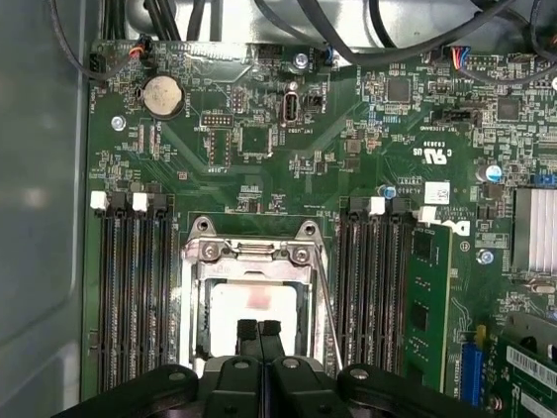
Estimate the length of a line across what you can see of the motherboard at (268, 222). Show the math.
Real size ≈ 23.6 cm
Edge pixels: (86, 219), (550, 227)
Size in pixels = √((550 - 86)² + (227 - 219)²) = 464 px
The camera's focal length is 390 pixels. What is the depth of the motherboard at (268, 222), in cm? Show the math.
Distance = focal length · real size / size in pixels = 390 · 23.6 / 464 = 19.8 cm
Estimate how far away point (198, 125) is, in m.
0.206
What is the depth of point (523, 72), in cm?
20.3
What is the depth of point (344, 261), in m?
0.204
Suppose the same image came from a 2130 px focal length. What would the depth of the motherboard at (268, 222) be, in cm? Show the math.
Distance = focal length · real size / size in pixels = 2130 · 23.6 / 464 = 108.3 cm
